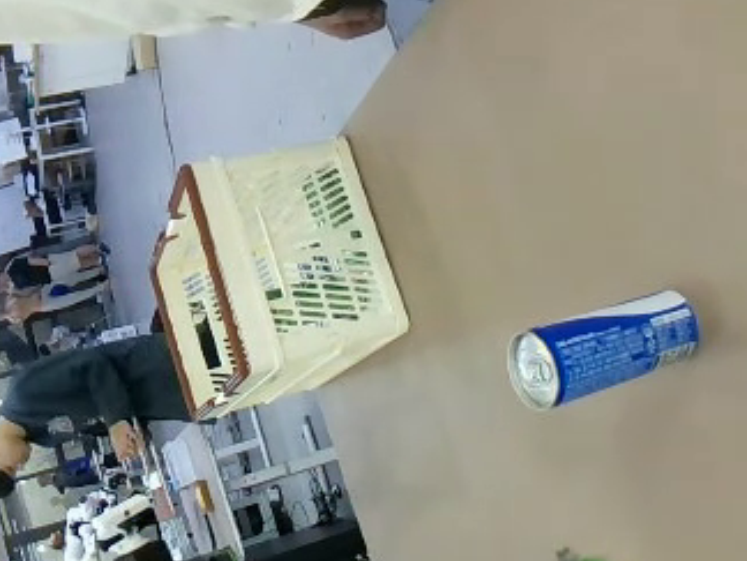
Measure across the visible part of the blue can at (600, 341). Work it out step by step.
Physical size: about 5.1 cm
Edge pixels: (593, 313), (614, 387)
Size in the image = sqrt((614 - 593)^2 + (387 - 313)^2) = 77 px
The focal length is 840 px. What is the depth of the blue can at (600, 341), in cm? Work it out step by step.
Distance = focal length * physical size / size in the image = 840 * 5.1 / 77 = 55.6 cm
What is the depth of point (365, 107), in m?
0.922
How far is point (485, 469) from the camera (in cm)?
88.9
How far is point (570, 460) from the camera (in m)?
0.742
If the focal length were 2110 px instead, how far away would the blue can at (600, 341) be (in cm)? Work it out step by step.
Distance = focal length * physical size / size in the image = 2110 * 5.1 / 77 = 139.8 cm
